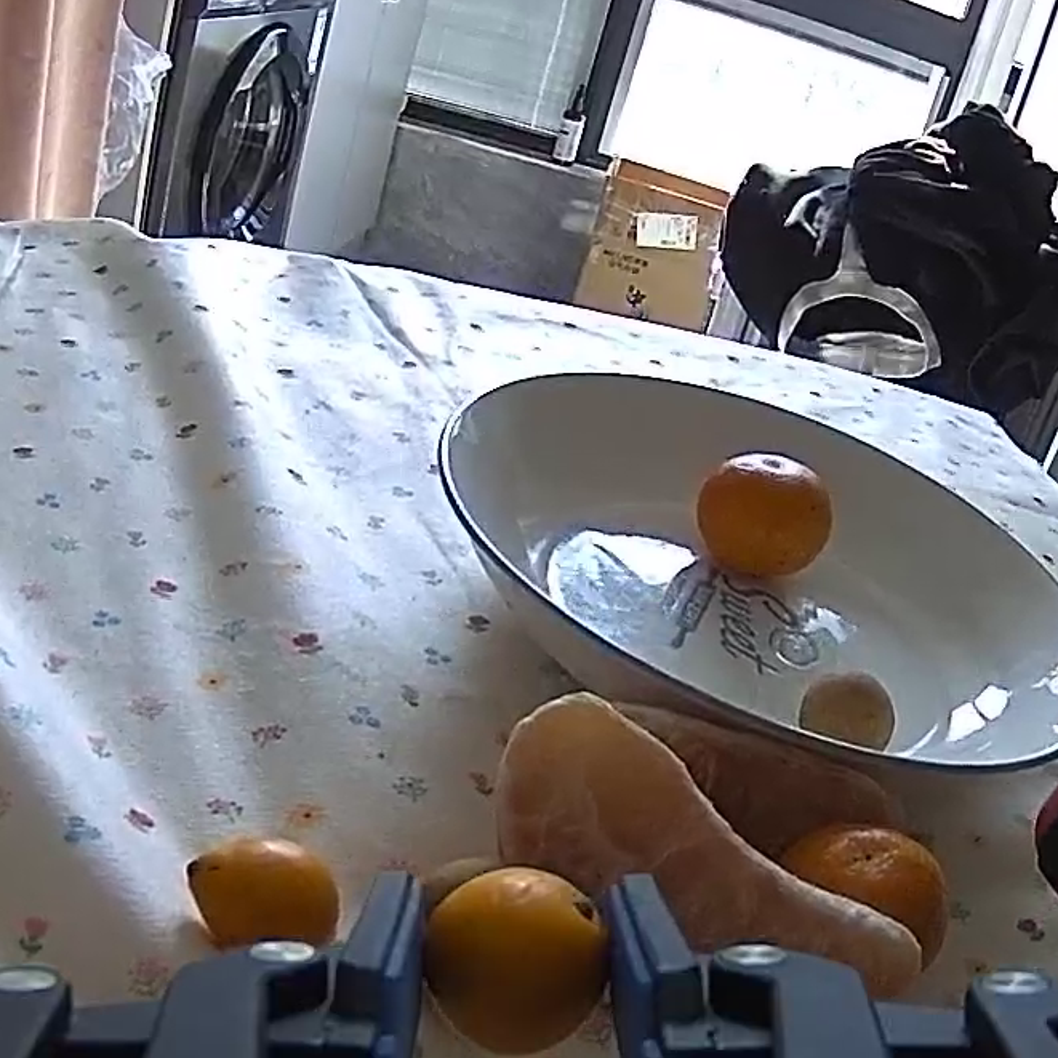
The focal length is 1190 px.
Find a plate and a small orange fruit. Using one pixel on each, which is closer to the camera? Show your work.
Plate: at (575, 480), depth ≈ 38.1 cm
Small orange fruit: at (255, 884), depth ≈ 20.9 cm
Comparison: 20.9 < 38.1
Answer: small orange fruit
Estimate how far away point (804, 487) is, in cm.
37.0
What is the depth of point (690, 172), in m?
2.80
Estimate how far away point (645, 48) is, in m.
2.69
